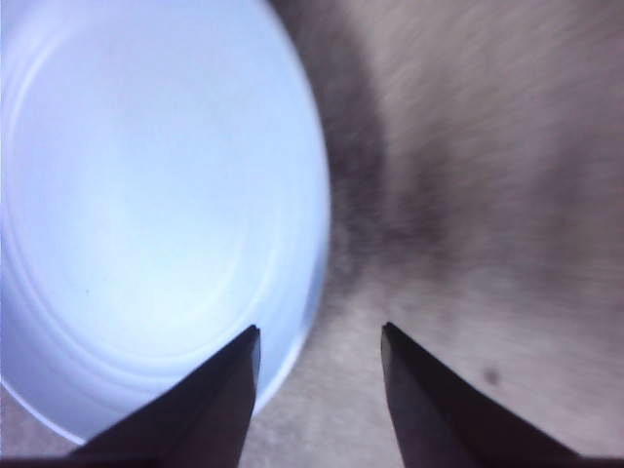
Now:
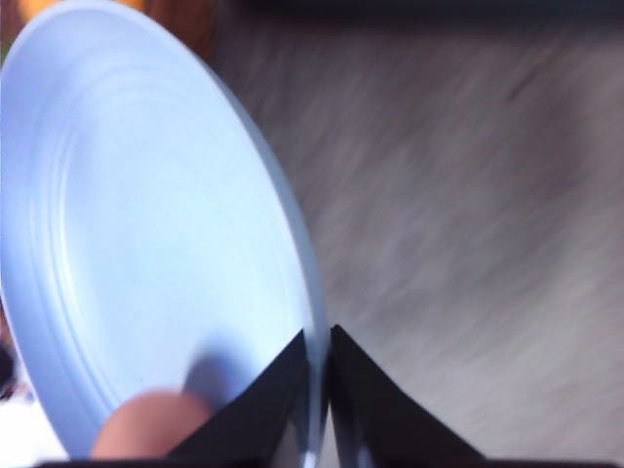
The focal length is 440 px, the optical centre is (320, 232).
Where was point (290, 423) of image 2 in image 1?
on the gripper
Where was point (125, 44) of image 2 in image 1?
out of view
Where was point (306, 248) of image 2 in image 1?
moved
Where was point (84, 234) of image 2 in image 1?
out of view
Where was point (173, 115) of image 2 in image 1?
out of view
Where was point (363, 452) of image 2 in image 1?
on the gripper
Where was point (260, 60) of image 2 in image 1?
out of view
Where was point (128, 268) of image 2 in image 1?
out of view
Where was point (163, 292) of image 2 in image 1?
out of view
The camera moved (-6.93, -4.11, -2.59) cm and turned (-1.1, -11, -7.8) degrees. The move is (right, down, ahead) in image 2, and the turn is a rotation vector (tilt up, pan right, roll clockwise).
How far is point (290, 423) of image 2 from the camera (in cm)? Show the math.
Same point in image 1: it moves with the camera, so can't triangulate
Depth ≈ 7.5 cm
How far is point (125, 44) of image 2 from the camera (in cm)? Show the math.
Same point in image 1: out of view, so can't triangulate
Depth ≈ 14.1 cm
